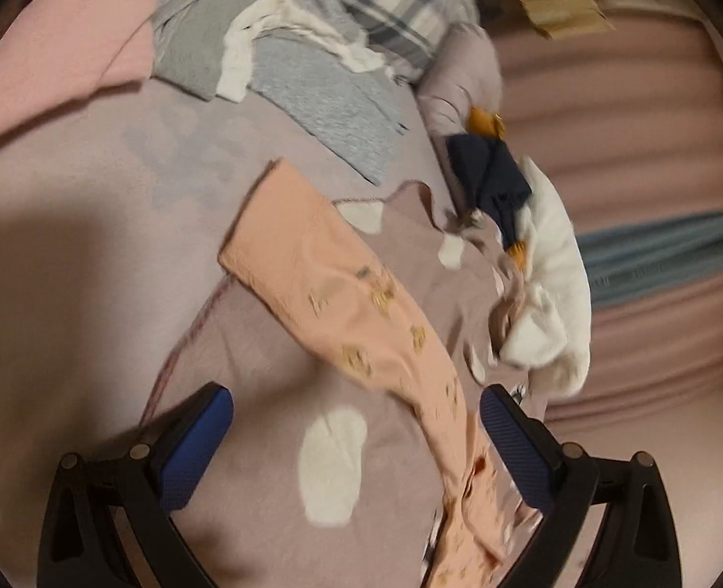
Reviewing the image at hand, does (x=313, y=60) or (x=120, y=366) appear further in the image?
(x=313, y=60)

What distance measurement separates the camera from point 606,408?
1.302 meters

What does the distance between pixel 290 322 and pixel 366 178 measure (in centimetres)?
16.9

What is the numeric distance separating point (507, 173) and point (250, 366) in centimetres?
61.1

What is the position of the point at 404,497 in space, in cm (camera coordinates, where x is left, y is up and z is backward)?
(-3.7, -17.2, -21.0)

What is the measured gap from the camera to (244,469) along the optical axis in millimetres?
108

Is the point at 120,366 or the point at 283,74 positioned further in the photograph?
the point at 283,74

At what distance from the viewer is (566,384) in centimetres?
60.2

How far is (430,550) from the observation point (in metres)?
0.225

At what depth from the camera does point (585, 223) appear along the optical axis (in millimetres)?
1068

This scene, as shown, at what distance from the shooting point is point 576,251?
1.971ft

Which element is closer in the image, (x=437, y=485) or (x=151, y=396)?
(x=151, y=396)

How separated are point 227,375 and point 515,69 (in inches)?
58.81

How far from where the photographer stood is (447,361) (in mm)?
327

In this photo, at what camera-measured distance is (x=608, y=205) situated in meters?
0.970

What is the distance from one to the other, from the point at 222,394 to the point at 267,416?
0.036 meters

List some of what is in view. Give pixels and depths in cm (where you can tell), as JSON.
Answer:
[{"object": "white fluffy cloth", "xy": [549, 286], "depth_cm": 57.5}, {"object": "curtain", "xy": [652, 178]}, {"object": "pink cloth", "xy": [58, 66]}]

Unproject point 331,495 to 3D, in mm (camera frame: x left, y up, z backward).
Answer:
(18, -118, -146)
